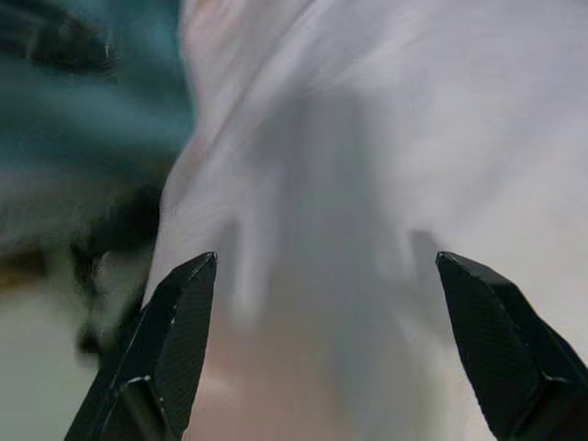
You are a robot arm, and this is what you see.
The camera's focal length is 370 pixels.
the point at [497, 393] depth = 3.1 inches
the point at [533, 345] distance from lens = 2.8 inches
the point at [29, 308] camera depth = 32.9 inches
